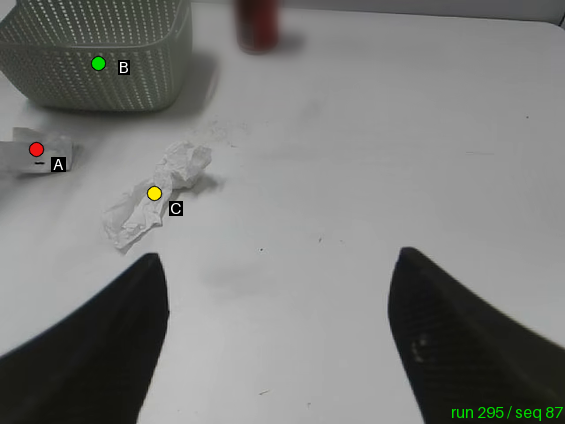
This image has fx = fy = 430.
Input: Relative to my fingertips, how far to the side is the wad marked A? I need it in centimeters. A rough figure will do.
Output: Left: 24 centimetres
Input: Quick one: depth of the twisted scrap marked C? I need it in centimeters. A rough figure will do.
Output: 41 centimetres
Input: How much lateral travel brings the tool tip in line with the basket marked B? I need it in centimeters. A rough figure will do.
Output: Left: 17 centimetres
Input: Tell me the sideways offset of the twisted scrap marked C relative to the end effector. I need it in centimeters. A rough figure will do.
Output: Left: 11 centimetres
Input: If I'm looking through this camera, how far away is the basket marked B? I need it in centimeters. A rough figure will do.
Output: 42 centimetres
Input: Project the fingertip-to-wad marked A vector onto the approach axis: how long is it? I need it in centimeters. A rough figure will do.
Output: 33 centimetres
